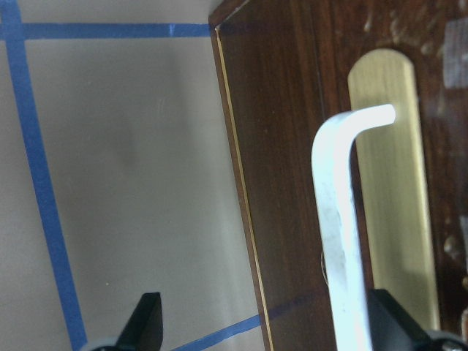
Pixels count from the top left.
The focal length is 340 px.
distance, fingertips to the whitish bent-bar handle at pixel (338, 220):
0.061 m.
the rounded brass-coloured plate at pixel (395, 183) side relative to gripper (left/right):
Right.
